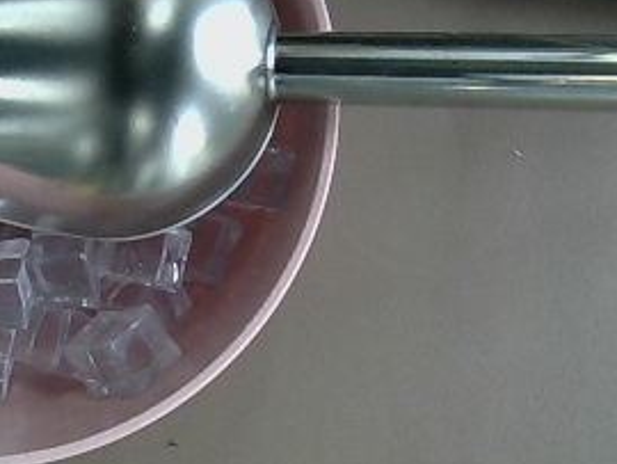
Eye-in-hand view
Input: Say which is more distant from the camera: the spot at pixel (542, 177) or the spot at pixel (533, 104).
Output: The spot at pixel (542, 177) is further.
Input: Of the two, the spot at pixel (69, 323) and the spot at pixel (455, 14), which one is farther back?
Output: The farther one is the spot at pixel (455, 14).
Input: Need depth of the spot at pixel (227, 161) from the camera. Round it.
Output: 28 centimetres or so.
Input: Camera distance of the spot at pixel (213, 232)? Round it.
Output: The camera is 33 centimetres from the spot at pixel (213, 232).
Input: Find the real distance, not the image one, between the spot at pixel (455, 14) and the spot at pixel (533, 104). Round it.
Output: Estimated: 14 centimetres.
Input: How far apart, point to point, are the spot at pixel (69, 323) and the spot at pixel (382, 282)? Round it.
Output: 13 centimetres or so.
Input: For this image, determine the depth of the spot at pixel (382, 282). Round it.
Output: 39 centimetres from the camera.
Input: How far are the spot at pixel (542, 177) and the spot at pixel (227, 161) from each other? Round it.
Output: Estimated: 16 centimetres.
